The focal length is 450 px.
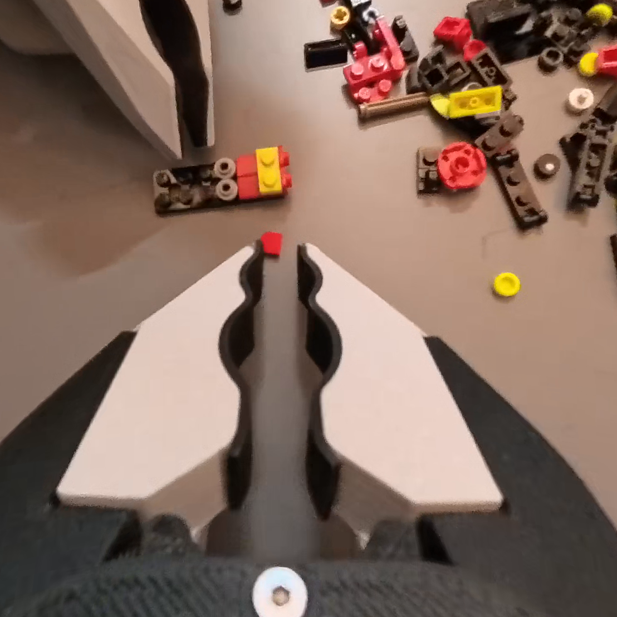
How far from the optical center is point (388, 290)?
0.16 m

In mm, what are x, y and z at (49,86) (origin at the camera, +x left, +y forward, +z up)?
(106, 171, 91)

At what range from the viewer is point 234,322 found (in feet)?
0.32

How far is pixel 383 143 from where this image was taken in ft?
0.55

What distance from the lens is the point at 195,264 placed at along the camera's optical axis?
0.16m

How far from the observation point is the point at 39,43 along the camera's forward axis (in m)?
0.13

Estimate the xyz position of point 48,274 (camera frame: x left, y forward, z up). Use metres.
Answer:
(0.099, 0.164, 0.013)

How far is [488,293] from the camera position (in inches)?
6.32

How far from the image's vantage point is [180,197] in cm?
16.1

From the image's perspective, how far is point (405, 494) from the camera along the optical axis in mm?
67

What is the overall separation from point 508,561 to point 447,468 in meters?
0.01

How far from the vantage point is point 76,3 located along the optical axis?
11.0 cm

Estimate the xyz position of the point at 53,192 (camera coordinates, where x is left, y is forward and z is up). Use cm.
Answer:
(10.0, 16.7, 4.6)
